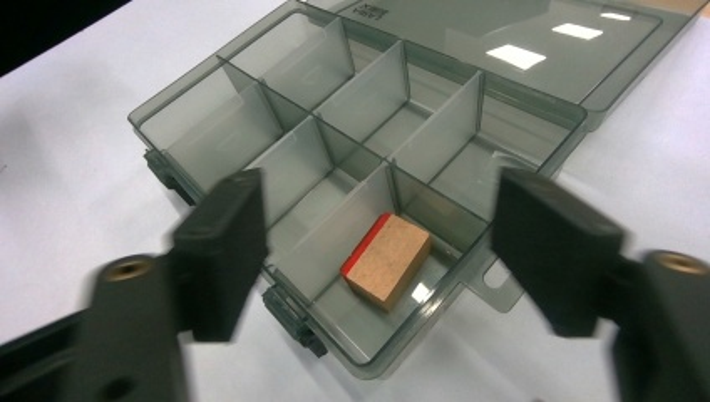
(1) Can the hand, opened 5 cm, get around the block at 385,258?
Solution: Yes
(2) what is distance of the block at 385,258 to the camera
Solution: Approximately 15.2 cm
